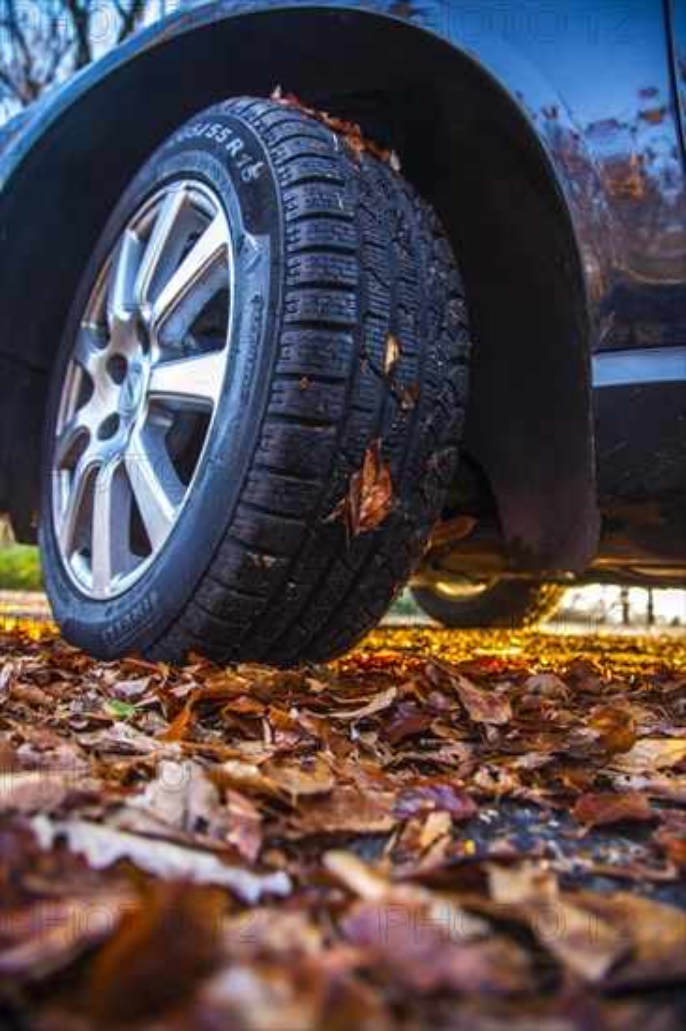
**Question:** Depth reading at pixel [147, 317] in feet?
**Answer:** Around 5.1 feet.

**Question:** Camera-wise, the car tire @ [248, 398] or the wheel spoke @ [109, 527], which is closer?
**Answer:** The car tire.

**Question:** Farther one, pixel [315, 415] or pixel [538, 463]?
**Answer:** Pixel [538, 463].

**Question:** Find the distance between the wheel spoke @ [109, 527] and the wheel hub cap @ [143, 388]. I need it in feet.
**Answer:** Around 0.5 feet.

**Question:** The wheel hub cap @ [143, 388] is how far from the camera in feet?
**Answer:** Around 5.0 feet.

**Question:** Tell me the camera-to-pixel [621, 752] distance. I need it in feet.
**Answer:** Around 3.7 feet.

